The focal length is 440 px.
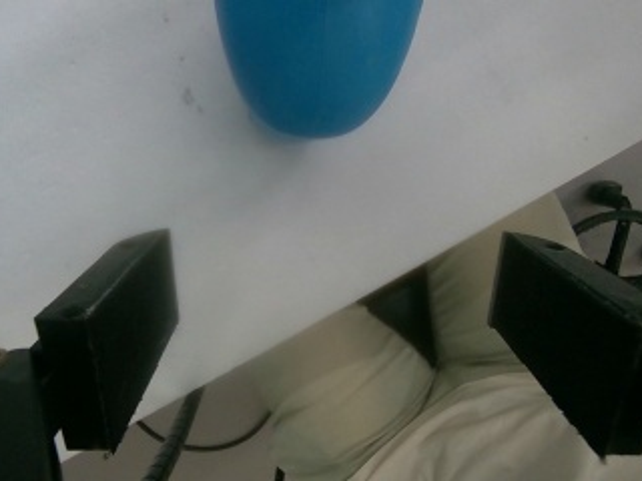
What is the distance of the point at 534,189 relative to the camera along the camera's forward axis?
0.287 meters

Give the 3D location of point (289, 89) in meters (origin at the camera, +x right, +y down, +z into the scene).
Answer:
(-0.008, -0.036, 0.104)

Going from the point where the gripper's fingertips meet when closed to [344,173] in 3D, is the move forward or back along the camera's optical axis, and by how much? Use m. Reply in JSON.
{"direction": "forward", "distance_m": 0.156}

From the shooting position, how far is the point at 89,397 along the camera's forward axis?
71 mm

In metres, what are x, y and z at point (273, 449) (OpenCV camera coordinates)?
(-0.052, 0.228, 0.470)

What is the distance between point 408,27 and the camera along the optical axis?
0.105 m

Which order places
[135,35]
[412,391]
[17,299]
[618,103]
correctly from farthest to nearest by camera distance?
[412,391], [618,103], [17,299], [135,35]

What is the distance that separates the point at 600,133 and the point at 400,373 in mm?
286

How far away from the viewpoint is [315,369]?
436mm

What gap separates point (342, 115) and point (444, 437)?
0.398 metres

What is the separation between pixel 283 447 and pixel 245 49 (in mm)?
440

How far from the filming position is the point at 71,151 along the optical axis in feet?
0.807

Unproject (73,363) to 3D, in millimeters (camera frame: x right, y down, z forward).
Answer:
(-40, 20, 68)

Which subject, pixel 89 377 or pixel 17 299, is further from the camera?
pixel 17 299

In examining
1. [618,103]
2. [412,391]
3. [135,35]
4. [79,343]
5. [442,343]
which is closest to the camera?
[79,343]

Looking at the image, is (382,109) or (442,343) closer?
(382,109)

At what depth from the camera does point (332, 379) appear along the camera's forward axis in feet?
1.428

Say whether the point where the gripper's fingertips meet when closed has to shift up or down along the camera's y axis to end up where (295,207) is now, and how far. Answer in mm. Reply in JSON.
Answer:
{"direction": "up", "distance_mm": 28}

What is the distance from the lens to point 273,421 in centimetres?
46.2

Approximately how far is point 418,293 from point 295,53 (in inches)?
17.50

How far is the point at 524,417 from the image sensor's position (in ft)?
1.351

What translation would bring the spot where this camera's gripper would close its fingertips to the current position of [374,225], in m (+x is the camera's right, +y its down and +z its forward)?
(0.031, -0.017, 0.165)

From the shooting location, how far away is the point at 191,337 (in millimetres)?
280

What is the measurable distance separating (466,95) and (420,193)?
0.211ft

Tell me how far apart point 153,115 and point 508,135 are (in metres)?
0.216

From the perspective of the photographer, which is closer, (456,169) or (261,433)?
(456,169)

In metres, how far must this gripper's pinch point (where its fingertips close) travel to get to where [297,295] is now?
0.172
